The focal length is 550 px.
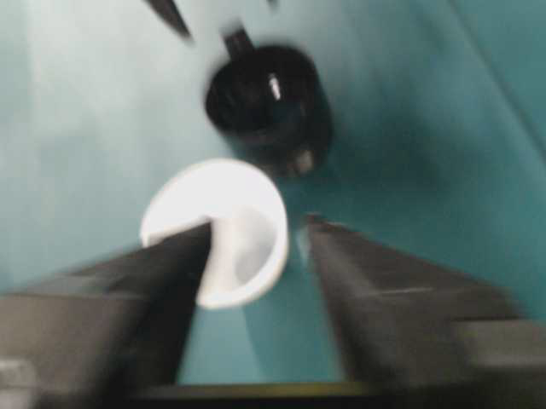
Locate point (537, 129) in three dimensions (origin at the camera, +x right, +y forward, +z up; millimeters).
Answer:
(156, 323, 48)

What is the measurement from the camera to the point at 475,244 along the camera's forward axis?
0.310 metres

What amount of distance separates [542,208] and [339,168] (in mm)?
118

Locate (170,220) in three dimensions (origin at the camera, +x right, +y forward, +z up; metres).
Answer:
(-0.059, 0.330, -0.005)

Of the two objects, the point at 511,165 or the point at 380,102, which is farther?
the point at 380,102

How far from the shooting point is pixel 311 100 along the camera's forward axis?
0.336 m

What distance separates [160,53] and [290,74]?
0.125 m

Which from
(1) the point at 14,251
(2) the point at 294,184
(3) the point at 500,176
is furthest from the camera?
(1) the point at 14,251

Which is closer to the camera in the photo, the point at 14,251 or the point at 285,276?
the point at 285,276

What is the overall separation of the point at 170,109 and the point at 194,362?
18.4cm

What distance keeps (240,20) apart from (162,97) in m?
0.083

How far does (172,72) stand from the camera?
0.419 metres

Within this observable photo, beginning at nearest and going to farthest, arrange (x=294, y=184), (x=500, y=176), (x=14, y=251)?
(x=500, y=176) < (x=294, y=184) < (x=14, y=251)

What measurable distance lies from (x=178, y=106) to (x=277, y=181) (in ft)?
0.335

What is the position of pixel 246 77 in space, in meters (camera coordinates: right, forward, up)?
(-0.014, 0.355, 0.087)

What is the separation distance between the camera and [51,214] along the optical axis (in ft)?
1.335

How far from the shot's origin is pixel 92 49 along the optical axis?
1.488 feet

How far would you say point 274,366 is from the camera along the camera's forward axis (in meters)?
0.322

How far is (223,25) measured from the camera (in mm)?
422

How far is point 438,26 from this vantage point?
367 mm

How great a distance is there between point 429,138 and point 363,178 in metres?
0.047

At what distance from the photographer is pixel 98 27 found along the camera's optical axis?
46.1cm

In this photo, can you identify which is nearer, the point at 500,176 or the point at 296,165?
the point at 500,176
